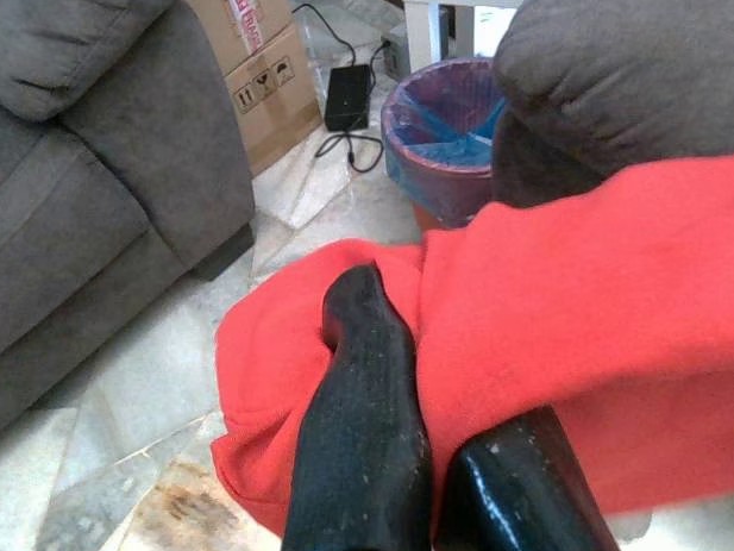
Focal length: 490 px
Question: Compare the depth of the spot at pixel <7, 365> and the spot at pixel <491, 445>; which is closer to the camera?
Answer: the spot at pixel <491, 445>

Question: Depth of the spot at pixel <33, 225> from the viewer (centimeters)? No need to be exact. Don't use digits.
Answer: sixty centimetres

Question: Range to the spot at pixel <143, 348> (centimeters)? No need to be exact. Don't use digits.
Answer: eighty-eight centimetres

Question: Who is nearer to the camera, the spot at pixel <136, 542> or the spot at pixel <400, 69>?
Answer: the spot at pixel <136, 542>

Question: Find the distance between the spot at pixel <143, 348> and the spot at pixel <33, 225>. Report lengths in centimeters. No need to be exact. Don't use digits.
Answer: thirty-four centimetres

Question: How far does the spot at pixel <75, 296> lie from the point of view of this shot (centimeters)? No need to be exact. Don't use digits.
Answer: seventy-one centimetres

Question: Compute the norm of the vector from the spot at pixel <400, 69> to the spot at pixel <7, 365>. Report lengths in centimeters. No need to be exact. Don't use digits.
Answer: ninety-seven centimetres

